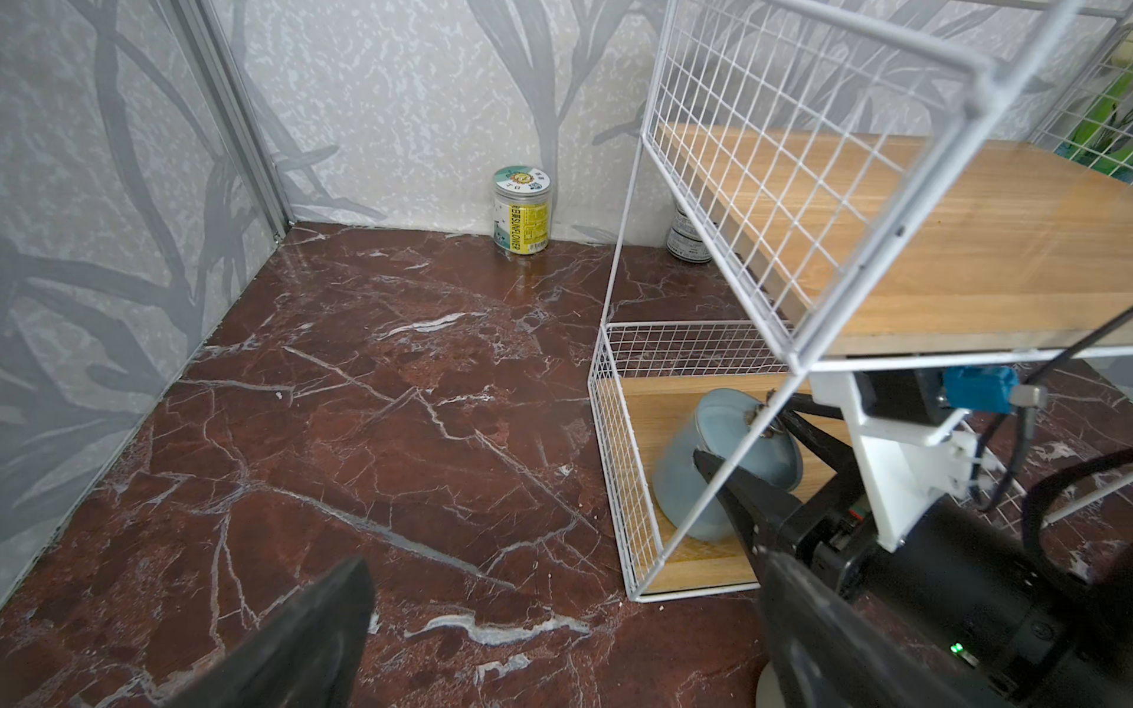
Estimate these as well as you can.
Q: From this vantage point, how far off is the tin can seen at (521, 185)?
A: 52.1 cm
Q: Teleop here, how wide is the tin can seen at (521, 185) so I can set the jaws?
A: 7.3 cm
